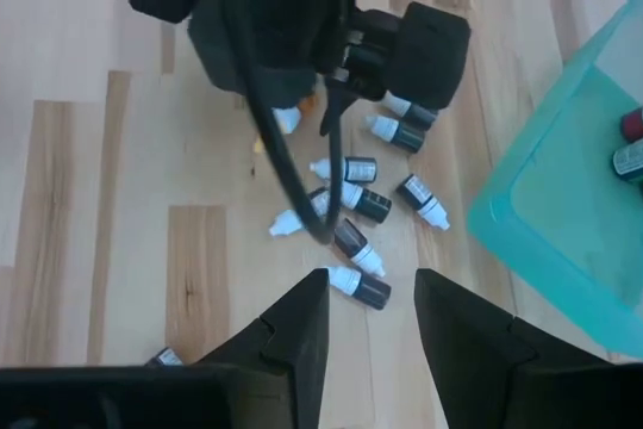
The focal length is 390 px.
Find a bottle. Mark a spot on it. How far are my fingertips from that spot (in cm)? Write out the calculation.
Where the fingertips would meet: at (373, 282), depth ≈ 10.9 cm
Bottle: at (356, 285), depth ≈ 26.0 cm
Ahead = object depth - fingertip depth = 26.0 - 10.9 = 15.1 cm
Right of the fingertips ≈ 0.4 cm
Down from the fingertips ≈ 2.8 cm
Total distance = √(ahead² + right² + down²) = √(15.1² + 0.4² + 2.8²) = 15.4 cm
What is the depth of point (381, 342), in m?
0.271
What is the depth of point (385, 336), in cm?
27.3
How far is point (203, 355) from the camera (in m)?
0.244
